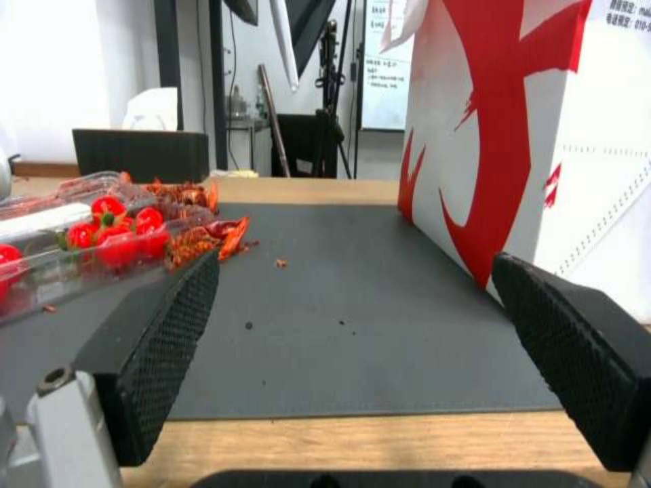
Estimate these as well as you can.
Prompt: Relative to point (593, 211), how far back does point (68, 50) sit, in centimetres?
Response: 43.0 centimetres

Prompt: Looking at this photo, what's the depth of point (360, 118), in centimetres?
Response: 246.5 centimetres

Prompt: checking depth order, point (35, 322) or point (545, 295) nearer the camera?
Response: point (545, 295)

Prompt: What is the distance between the camera and point (512, 200), in centimetres?
Response: 23.7 centimetres

Prompt: What is the Euclidean distance between point (593, 211) and point (35, 322), in centimetres?
Response: 38.6 centimetres

Prompt: Estimate how far from the lens point (567, 265) is. Use centimetres.
Response: 22.2 centimetres

Prompt: Work out how far point (360, 118) is from point (545, 295). Use centimetres.
Response: 248.7 centimetres

